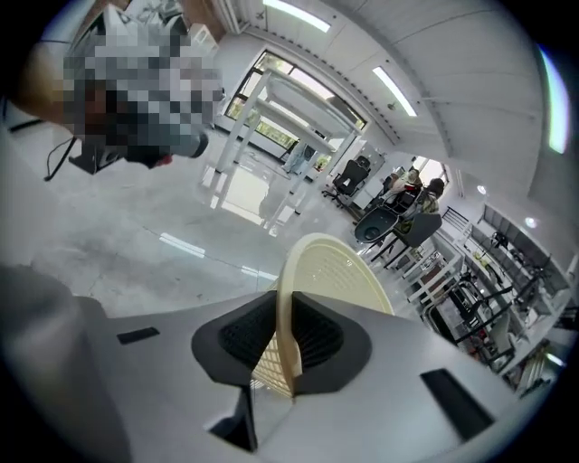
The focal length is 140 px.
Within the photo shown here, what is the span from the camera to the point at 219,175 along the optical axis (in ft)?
2.882

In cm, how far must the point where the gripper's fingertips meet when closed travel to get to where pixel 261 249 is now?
46.9

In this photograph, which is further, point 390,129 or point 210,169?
point 390,129

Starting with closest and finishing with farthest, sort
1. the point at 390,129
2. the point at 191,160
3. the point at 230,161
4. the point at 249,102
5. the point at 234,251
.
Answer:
1. the point at 234,251
2. the point at 249,102
3. the point at 191,160
4. the point at 230,161
5. the point at 390,129

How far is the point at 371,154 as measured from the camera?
324.5 centimetres

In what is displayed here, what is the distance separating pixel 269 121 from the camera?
327.1 cm

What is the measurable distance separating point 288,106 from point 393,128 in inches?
167.88

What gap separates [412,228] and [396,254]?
605 millimetres

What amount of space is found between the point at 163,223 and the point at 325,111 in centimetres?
106.4

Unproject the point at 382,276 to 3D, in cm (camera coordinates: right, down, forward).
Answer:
(98.3, 50.7, 119.7)

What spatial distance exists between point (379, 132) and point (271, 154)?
3462 mm

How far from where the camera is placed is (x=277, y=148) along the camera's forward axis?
3.537 m

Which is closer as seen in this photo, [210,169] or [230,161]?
[210,169]

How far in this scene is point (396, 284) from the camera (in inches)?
51.15

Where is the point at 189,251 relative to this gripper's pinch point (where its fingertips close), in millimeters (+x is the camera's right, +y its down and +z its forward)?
(-289, 23, 256)

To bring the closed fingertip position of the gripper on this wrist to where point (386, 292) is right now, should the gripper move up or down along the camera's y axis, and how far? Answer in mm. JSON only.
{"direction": "down", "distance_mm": 509}

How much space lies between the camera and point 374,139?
343.8cm

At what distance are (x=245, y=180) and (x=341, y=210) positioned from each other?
258.4 centimetres

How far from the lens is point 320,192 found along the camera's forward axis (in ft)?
11.219

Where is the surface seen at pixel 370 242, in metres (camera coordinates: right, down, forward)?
(0.798, 0.150, 1.181)

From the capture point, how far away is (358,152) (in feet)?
10.559

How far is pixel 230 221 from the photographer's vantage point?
587 millimetres

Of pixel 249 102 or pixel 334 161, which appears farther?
pixel 334 161

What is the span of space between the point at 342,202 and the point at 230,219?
3.591 metres

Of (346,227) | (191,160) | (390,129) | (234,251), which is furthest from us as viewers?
(390,129)

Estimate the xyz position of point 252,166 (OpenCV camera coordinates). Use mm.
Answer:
(-419, -746, 1587)

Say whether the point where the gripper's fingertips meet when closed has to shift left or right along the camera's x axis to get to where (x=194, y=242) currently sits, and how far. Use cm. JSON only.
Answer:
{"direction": "left", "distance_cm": 29.3}
